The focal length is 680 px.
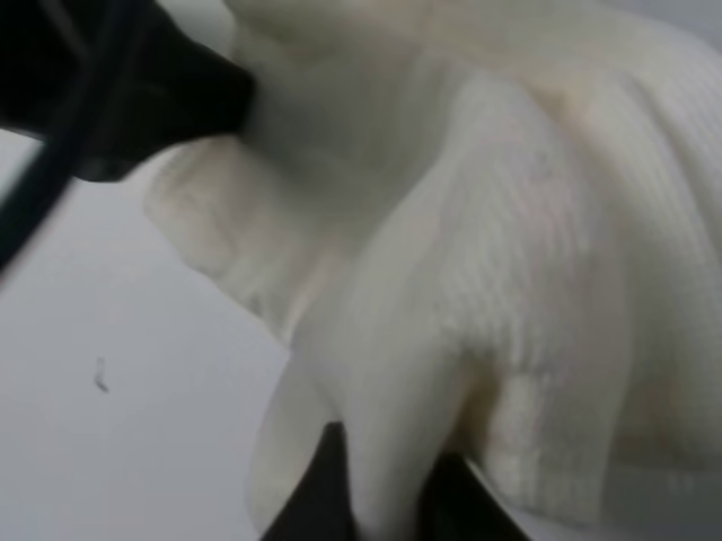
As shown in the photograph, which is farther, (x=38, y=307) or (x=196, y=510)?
(x=38, y=307)

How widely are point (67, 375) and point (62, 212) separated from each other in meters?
0.076

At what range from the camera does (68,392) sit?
0.318 m

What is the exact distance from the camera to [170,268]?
279 mm

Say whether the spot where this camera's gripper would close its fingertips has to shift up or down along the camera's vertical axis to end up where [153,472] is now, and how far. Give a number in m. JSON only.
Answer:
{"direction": "down", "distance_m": 0.051}

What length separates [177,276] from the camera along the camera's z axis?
27.7 centimetres

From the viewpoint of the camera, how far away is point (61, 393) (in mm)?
321

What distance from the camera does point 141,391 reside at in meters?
0.289

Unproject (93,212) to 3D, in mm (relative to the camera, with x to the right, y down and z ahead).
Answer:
(-119, -28, 307)

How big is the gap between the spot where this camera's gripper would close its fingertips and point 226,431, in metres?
0.154

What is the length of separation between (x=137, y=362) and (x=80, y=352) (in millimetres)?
40

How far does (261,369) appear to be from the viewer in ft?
0.823

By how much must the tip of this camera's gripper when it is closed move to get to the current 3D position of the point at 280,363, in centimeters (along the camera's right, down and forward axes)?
(-3.3, 0.1, 12.5)

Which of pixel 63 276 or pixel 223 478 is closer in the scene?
pixel 223 478

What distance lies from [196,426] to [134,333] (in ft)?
0.173

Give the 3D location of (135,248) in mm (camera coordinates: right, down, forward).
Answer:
(-95, -12, 291)

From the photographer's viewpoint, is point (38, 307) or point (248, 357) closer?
point (248, 357)

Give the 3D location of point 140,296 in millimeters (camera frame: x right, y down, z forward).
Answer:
(-93, 9, 291)

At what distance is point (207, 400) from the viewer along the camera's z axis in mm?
267

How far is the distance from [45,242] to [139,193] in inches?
2.95

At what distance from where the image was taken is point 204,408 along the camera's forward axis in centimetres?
26.7

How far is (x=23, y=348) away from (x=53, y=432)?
0.151 ft

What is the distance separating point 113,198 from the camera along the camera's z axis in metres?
0.298

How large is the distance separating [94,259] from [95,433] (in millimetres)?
78
